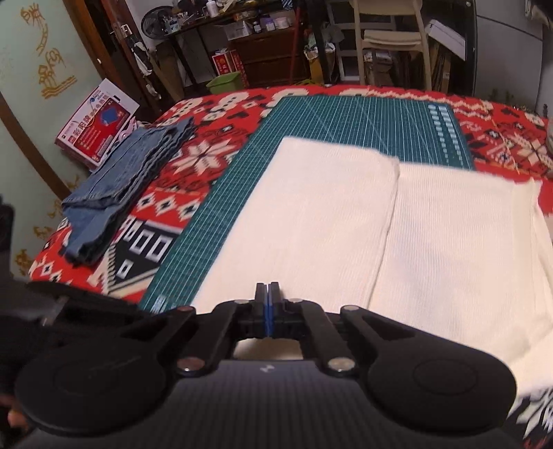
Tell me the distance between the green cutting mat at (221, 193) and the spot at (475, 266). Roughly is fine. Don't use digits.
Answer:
Two hundred sixty millimetres
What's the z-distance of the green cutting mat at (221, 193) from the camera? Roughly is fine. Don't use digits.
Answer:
Two hundred eighty-seven millimetres
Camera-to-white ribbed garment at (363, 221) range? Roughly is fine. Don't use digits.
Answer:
One hundred eighty-five millimetres
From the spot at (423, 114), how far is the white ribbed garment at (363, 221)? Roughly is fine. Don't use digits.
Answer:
Two hundred fifty-three millimetres
